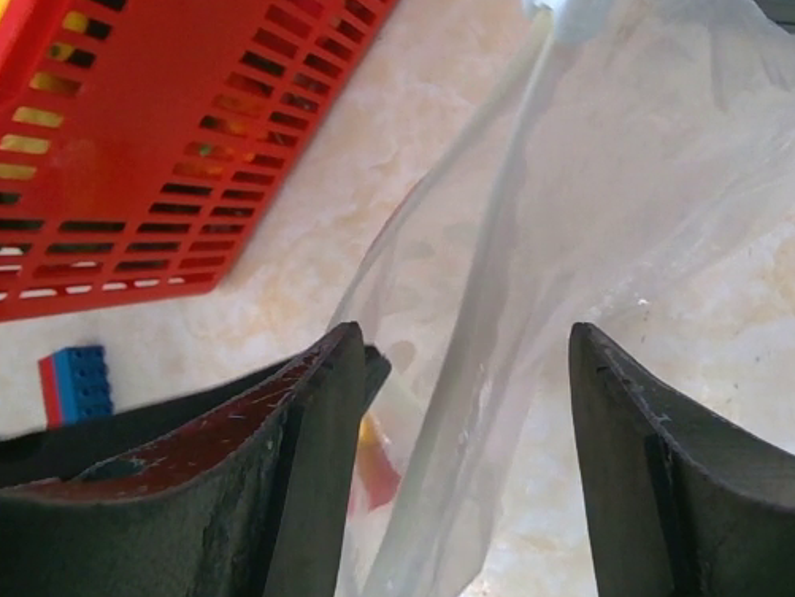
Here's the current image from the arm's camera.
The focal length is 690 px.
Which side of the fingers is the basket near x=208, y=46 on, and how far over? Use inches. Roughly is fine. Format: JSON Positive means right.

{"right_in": -6}

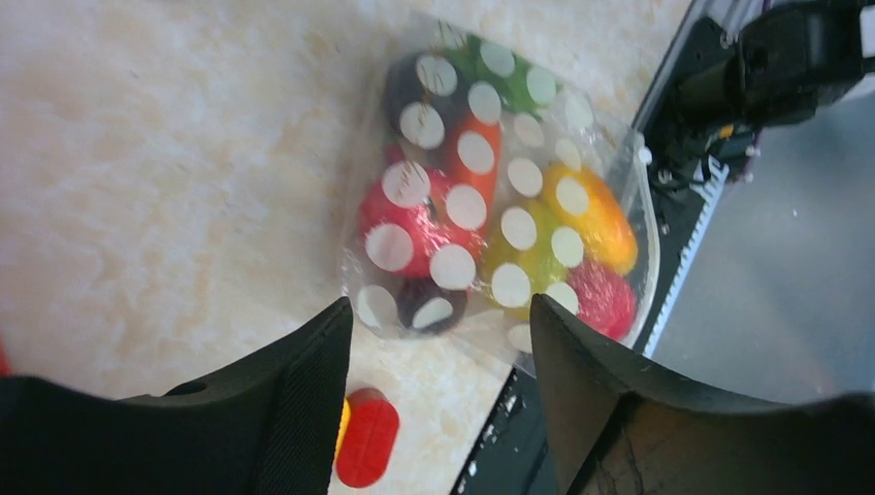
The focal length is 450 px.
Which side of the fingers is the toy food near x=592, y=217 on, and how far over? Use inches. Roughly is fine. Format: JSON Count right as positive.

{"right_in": 4}

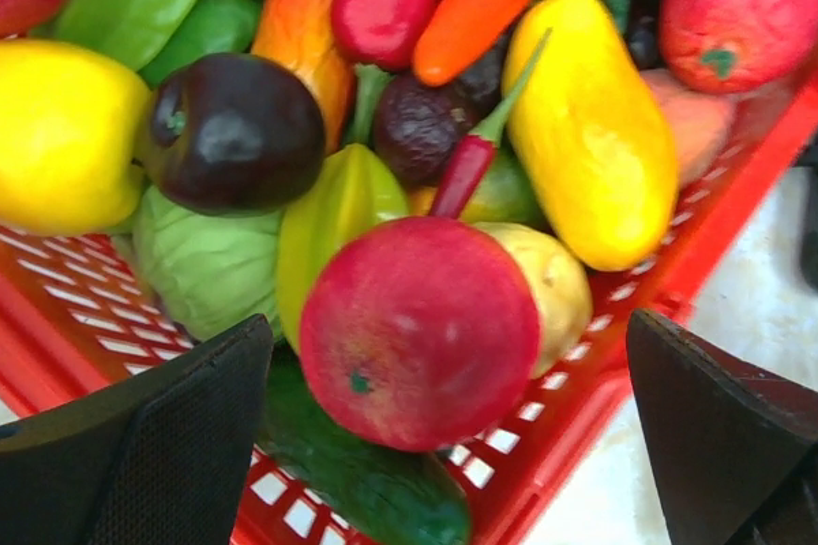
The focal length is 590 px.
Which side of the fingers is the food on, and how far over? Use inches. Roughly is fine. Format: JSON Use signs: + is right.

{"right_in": 2}

